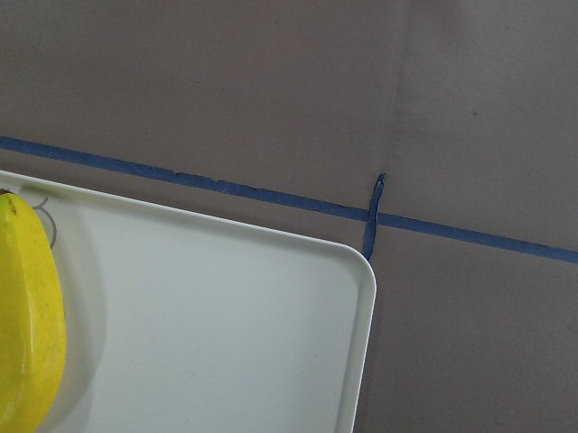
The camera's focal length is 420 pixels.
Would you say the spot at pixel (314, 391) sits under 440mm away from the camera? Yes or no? yes
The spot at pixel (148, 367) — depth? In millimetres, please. 317mm
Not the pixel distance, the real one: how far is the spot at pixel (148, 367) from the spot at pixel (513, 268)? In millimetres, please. 310mm
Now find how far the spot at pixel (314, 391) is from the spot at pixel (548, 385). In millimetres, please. 199mm
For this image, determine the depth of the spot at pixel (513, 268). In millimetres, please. 361mm
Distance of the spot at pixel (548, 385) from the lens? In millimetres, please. 350mm
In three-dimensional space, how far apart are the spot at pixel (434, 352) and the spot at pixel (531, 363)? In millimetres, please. 85mm
